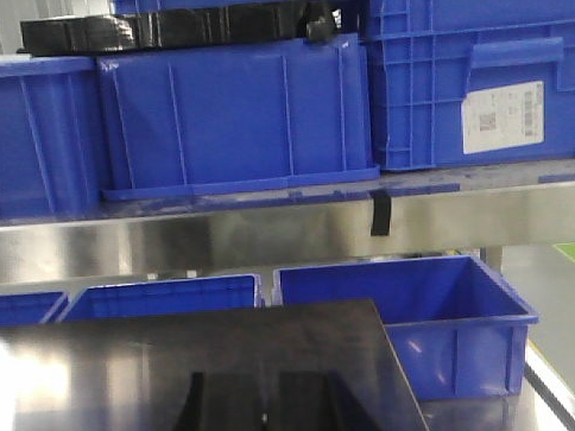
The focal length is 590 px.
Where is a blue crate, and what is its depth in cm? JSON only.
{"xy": [235, 119], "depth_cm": 70.4}
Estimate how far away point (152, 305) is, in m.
1.442
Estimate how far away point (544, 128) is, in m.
0.736
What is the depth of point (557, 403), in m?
1.114
